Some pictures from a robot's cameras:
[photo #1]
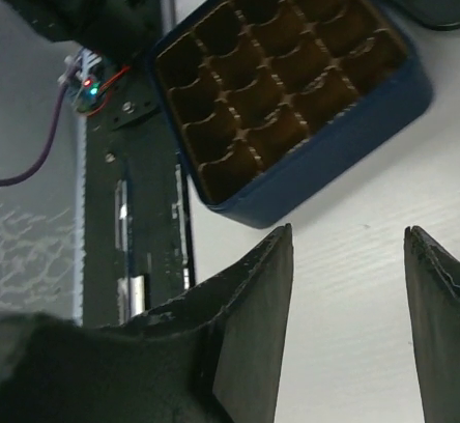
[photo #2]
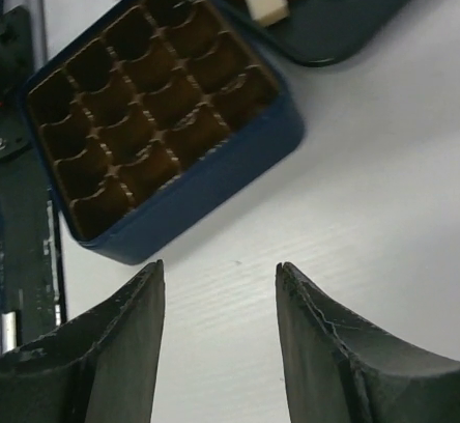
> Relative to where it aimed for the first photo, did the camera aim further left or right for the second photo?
right
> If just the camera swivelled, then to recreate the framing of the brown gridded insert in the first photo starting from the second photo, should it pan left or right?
left
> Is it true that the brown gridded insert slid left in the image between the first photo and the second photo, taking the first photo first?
yes
